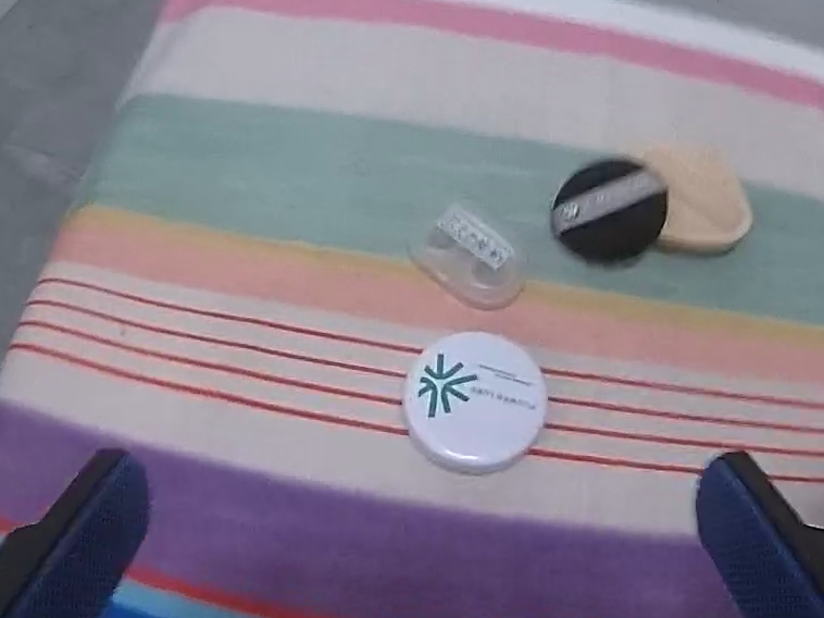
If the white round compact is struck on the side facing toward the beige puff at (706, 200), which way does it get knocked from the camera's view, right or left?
left
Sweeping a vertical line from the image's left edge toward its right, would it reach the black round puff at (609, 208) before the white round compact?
no
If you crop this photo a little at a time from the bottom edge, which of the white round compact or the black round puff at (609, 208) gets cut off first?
the white round compact
